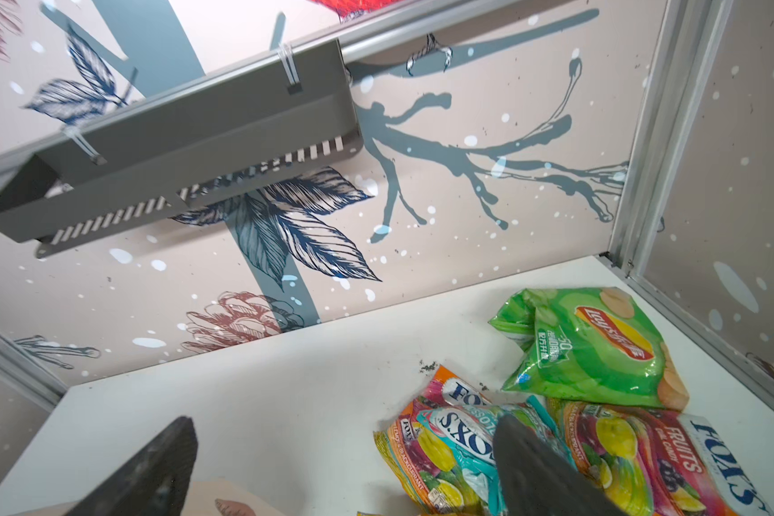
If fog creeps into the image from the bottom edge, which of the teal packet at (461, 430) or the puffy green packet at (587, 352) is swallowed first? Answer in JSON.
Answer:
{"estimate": "the teal packet"}
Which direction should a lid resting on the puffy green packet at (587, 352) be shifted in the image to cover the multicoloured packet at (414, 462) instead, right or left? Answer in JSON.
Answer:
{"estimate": "left"}
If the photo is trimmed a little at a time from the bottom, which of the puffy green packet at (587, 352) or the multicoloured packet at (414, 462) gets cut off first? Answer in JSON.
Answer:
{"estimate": "the multicoloured packet"}
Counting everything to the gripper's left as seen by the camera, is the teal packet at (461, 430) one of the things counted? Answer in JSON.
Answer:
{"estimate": "no"}
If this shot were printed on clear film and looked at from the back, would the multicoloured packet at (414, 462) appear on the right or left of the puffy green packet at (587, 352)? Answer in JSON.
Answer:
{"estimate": "right"}
